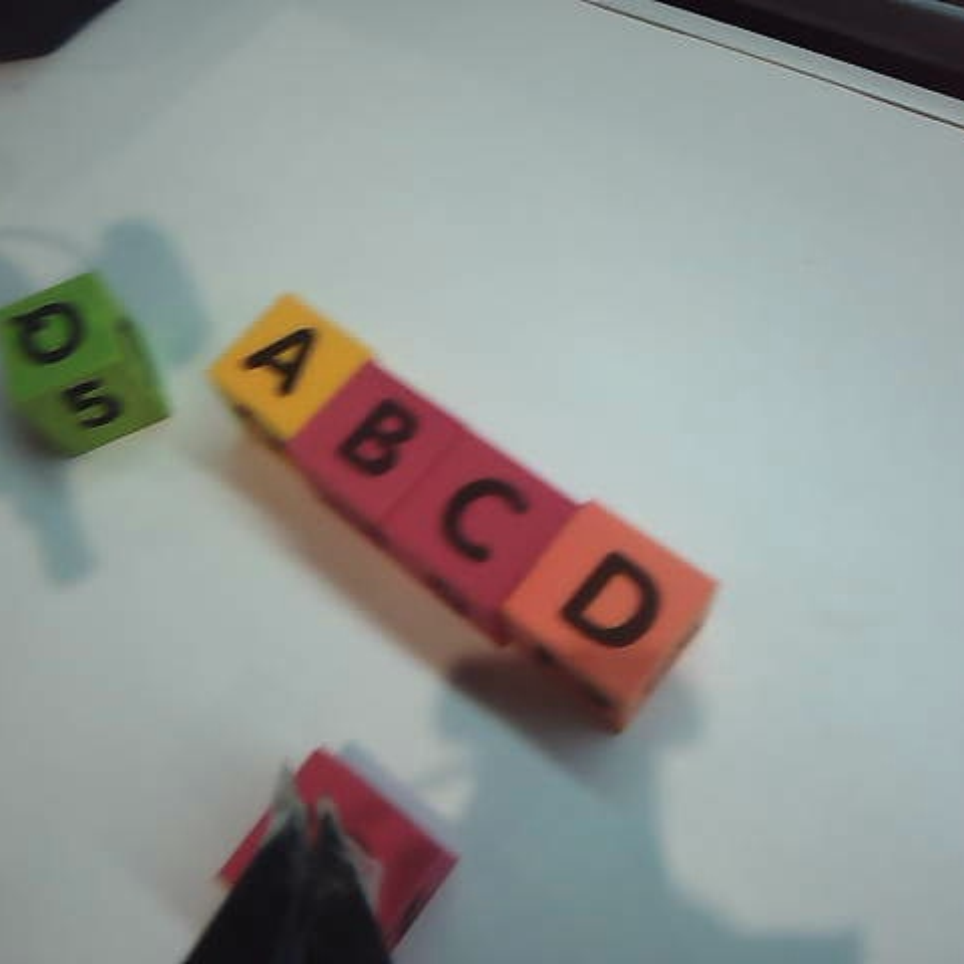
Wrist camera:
> Which sits closer to the frame's left border: the cube near <290, 362> or the block near <75, 360>?
the block
> If you push the cube near <290, 362> toward the centre of the photo, on which side of it are you, right or left?
left
